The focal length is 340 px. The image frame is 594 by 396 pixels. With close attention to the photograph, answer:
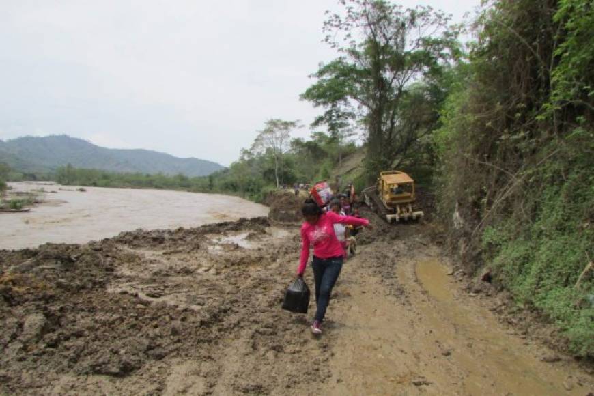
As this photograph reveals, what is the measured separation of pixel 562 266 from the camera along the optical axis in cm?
468

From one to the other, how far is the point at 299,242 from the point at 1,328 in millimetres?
9184

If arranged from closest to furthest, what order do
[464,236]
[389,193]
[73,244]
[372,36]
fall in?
[464,236]
[73,244]
[389,193]
[372,36]

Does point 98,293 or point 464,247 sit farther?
point 464,247

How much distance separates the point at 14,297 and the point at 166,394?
142 inches

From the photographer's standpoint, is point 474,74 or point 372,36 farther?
point 372,36

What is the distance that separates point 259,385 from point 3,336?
3100 mm

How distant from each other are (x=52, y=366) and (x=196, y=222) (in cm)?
1959

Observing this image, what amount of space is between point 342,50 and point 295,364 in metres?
17.6

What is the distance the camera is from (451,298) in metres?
6.26

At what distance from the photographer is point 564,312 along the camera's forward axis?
13.9 ft

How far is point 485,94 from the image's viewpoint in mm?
7992

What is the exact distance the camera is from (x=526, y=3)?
21.7 feet

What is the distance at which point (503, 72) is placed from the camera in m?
7.56

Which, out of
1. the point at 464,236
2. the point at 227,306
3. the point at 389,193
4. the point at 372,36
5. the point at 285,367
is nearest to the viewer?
the point at 285,367

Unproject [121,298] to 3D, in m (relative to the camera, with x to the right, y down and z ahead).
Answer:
(-2.95, 1.68, 5.68)

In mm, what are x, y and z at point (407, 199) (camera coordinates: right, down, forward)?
(4458, 41, 13617)

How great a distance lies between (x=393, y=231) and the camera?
1258 centimetres

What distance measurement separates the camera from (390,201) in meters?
13.5

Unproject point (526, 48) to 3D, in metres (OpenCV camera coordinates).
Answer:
(4.81, -3.13, 7.09)

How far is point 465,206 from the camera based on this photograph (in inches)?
343

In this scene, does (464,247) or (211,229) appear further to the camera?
(211,229)

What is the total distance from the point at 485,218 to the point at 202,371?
631cm
